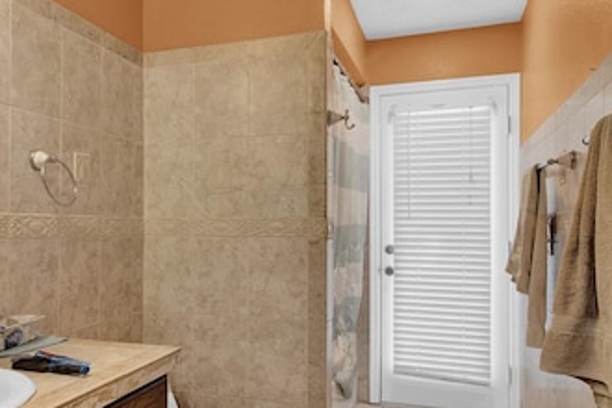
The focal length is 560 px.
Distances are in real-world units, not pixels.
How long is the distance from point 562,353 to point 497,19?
9.14ft

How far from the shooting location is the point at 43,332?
178 cm

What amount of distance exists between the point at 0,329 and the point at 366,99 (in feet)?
9.18

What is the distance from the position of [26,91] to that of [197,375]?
1.38 metres

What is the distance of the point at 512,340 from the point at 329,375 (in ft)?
5.59

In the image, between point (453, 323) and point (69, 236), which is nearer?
point (69, 236)

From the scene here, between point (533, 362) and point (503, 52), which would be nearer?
point (533, 362)

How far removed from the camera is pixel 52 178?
6.09 ft

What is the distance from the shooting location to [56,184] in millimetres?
1873

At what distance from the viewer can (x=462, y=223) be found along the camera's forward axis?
3703 mm

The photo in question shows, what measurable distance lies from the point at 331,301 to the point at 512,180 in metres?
1.65

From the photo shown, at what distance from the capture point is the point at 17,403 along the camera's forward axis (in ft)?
3.35

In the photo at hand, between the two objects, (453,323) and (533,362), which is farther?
(453,323)

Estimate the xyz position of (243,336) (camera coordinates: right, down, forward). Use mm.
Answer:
(-275, 575, 2365)

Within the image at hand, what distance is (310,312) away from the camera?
7.56ft

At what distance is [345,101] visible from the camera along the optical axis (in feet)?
9.79

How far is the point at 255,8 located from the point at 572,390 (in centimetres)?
194

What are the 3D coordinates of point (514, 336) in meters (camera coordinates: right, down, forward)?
(1.25, 0.82, 3.59)

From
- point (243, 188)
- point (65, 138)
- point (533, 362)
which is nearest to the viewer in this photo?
point (65, 138)

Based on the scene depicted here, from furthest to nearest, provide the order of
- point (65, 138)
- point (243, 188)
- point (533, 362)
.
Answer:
point (533, 362), point (243, 188), point (65, 138)

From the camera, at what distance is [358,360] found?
378 centimetres

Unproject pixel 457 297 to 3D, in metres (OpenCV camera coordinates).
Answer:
(0.94, 0.61, 3.71)

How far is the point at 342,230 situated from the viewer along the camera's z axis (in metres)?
2.89
